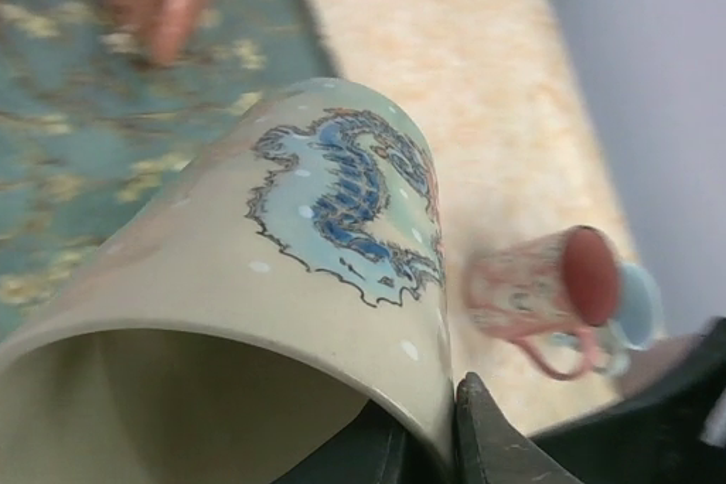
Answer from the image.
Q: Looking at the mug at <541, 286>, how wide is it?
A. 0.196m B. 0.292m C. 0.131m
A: C
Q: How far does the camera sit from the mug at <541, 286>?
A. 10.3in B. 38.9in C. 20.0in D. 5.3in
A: C
